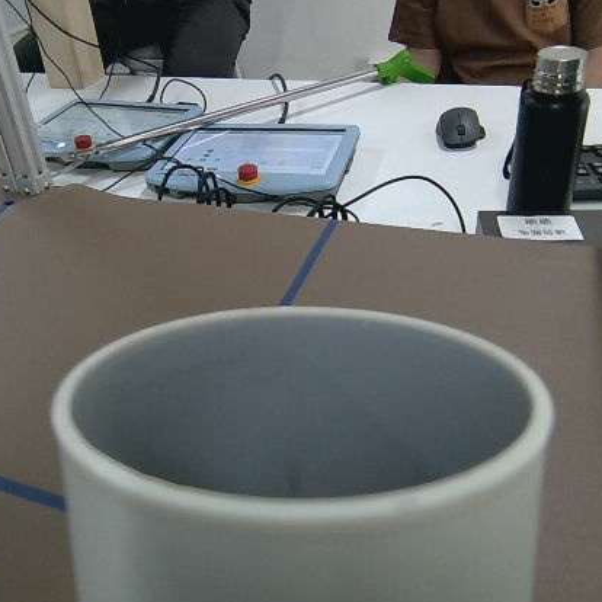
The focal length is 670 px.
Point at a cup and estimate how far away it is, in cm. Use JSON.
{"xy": [290, 464], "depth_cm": 19.0}
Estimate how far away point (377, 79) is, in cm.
132.2
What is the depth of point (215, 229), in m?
0.74
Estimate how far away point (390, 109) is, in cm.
121.4
